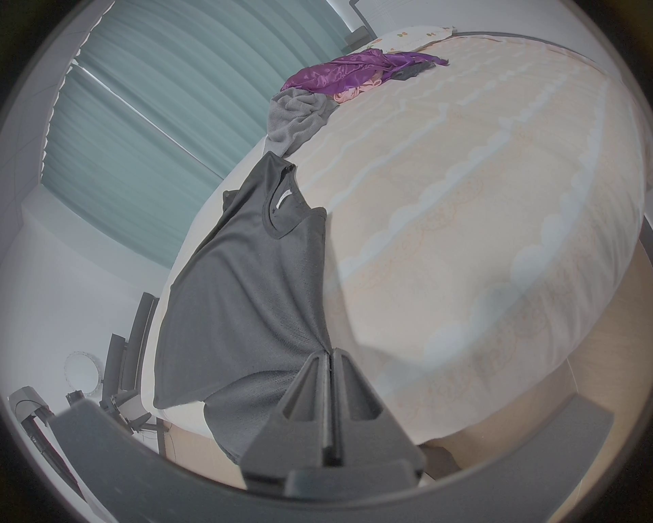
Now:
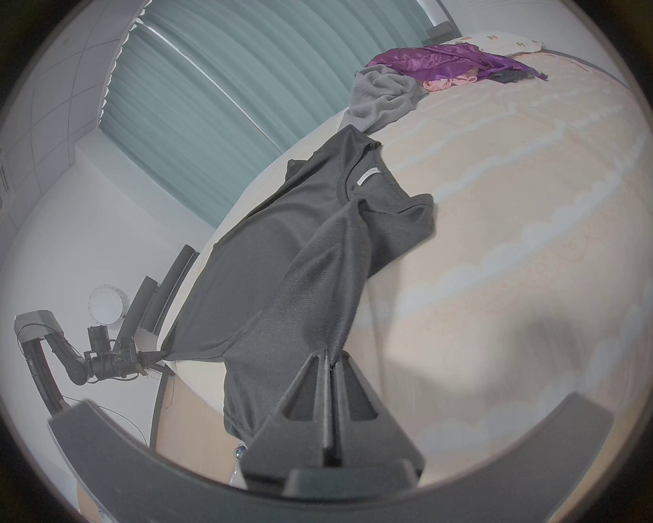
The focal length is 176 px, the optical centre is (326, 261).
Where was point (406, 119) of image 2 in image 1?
[317, 135]
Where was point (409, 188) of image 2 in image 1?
[312, 204]
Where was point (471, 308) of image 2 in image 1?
[352, 290]
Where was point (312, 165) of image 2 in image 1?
[243, 195]
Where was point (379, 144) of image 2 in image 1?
[293, 166]
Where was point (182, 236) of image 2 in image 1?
[139, 284]
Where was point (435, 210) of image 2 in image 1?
[328, 219]
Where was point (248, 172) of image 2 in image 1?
[192, 205]
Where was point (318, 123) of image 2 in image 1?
[252, 144]
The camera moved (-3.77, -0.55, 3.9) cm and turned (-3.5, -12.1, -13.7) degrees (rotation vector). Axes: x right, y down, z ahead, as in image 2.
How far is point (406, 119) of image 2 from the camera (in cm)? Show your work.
Match in image 1: (317, 135)
Lens distortion: too large to triangulate
Depth ≈ 24.7 cm
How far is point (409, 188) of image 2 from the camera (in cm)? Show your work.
Match in image 1: (312, 204)
Lens distortion: too large to triangulate
Depth ≈ 15.4 cm
